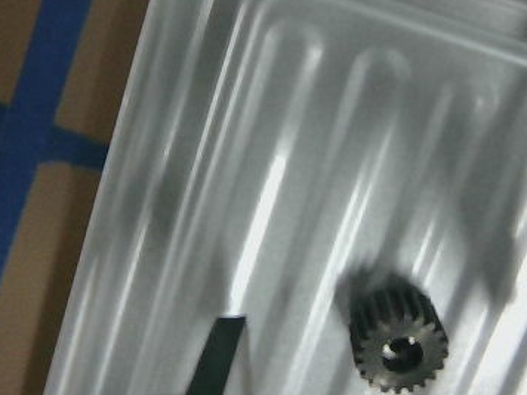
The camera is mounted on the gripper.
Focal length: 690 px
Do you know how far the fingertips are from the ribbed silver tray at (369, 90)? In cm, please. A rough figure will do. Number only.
6
